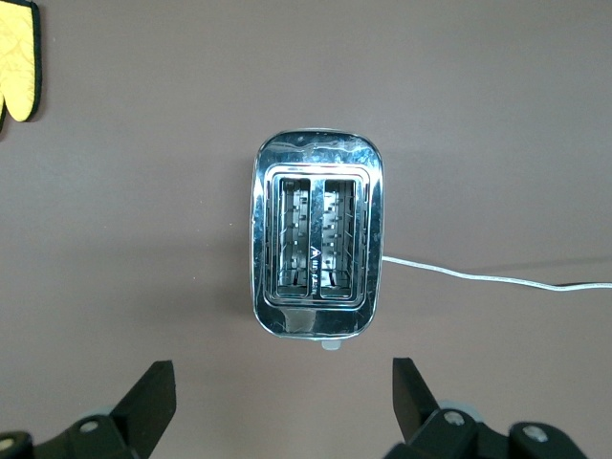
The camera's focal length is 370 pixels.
**What's the depth to the spot at pixel (239,125)? [millimeters] Digits only.**
595

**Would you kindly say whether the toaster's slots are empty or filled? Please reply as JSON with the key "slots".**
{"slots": "empty"}

**How far does the chrome two-slot toaster near (318,247) lie from the point of view of this shot? [millimeters] Digits only.**
432

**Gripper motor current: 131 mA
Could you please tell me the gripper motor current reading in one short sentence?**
The gripper motor current is 131 mA.

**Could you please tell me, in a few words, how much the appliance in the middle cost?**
Can't tell from the photo.

**Camera-to-spot at pixel (390,202) range? [millimeters] Digits only.**
604

**Does the gap between the lens and the spot at pixel (61,216) exceed 400 mm? Write 1 for yes and 0 for no.**
1

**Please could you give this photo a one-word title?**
Toaster

